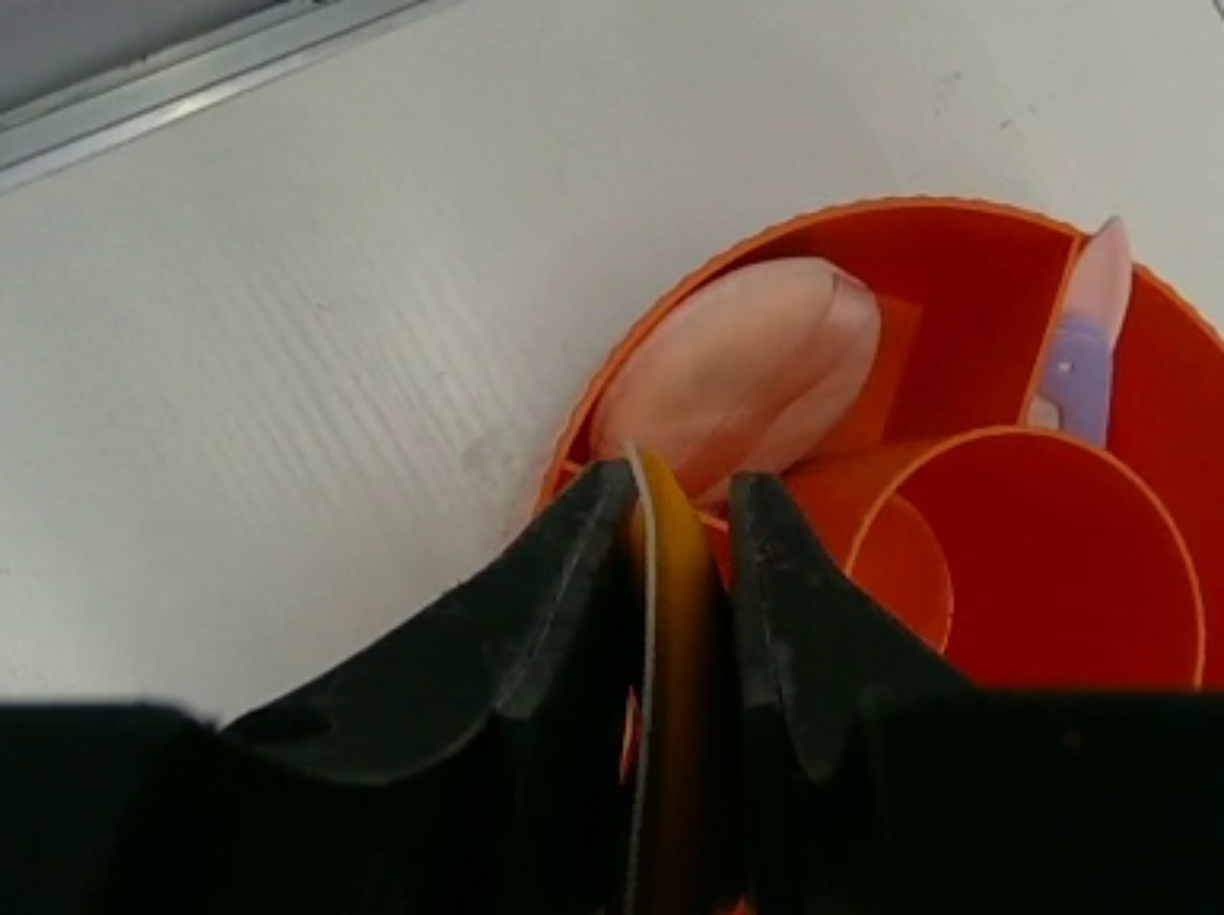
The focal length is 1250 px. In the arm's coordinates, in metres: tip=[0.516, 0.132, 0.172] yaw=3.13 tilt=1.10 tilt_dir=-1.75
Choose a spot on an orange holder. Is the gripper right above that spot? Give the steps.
Orange holder: at (1222, 494)
Going straight down, the gripper lands at: (511, 540)
Error right in the picture ≈ 0.129 m
Error up in the picture ≈ 0.007 m
Picture right, in the arm's axes = (cos(yaw), sin(yaw)) = (cos(3.13), sin(3.13)) = (-1.000, 0.012)
Picture up, in the arm's axes = (-sin(yaw), cos(yaw)) = (-0.012, -1.000)
Move = error right × picture right + error up × picture up = 0.129 × (-1.000, 0.012) + 0.007 × (-0.012, -1.000) = (-0.129, -0.005) m
New position = tip + move = (0.516, 0.132) + (-0.129, -0.005) = (0.387, 0.127) m
Distance to move = √((-0.129)² + (-0.005)²) = 0.129 m
Lined up (within 0.02 m)? 0.129 ≥ 0.02, so no
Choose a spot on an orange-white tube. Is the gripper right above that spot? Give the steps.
Orange-white tube: at (672, 656)
Going straight down, the gripper lands at: (511, 540)
Error right in the picture ≈ -0.011 m (as if seen from straight overhead; perspective puts the point's pixel right of the landing spot)
Error up in the picture ≈ -0.017 m
Picture right, in the arm's axes = (cos(yaw), sin(yaw)) = (cos(3.13), sin(3.13)) = (-1.000, 0.012)
Picture up, in the arm's axes = (-sin(yaw), cos(yaw)) = (-0.012, -1.000)
Move = error right × picture right + error up × picture up = -0.011 × (-1.000, 0.012) + (-0.017) × (-0.012, -1.000) = (0.011, 0.017) m
New position = tip + move = (0.516, 0.132) + (0.011, 0.017) = (0.527, 0.149) m
Distance to move = √(0.011² + 0.017²) = 0.02025 m
Lined up (within 0.02 m)? 0.02025 ≥ 0.02, so no
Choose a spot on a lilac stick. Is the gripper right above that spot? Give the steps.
Lilac stick: at (1085, 351)
Going straight down, the gripper lands at: (511, 540)
Error right in the picture ≈ 0.090 m
Error up in the picture ≈ 0.032 m
Picture right, in the arm's axes = (cos(yaw), sin(yaw)) = (cos(3.13), sin(3.13)) = (-1.000, 0.012)
Picture up, in the arm's axes = (-sin(yaw), cos(yaw)) = (-0.012, -1.000)
Move = error right × picture right + error up × picture up = 0.090 × (-1.000, 0.012) + 0.032 × (-0.012, -1.000) = (-0.090, -0.031) m
New position = tip + move = (0.516, 0.132) + (-0.090, -0.031) = (0.426, 0.101) m
Distance to move = √((-0.090)² + (-0.031)²) = 0.095 m
Lined up (within 0.02 m)? 0.095 ≥ 0.02, so no
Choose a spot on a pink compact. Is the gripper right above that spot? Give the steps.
Pink compact: at (745, 370)
Going straight down, the gripper lands at: (511, 540)
Error right in the picture ≈ 0.026 m
Error up in the picture ≈ 0.025 m
Picture right, in the arm's axes = (cos(yaw), sin(yaw)) = (cos(3.13), sin(3.13)) = (-1.000, 0.012)
Picture up, in the arm's axes = (-sin(yaw), cos(yaw)) = (-0.012, -1.000)
Move = error right × picture right + error up × picture up = 0.026 × (-1.000, 0.012) + 0.025 × (-0.012, -1.000) = (-0.026, -0.025) m
New position = tip + move = (0.516, 0.132) + (-0.026, -0.025) = (0.490, 0.107) m
Distance to move = √((-0.026)² + (-0.025)²) = 0.036 m
Lined up (within 0.02 m)? 0.036 ≥ 0.02, so no
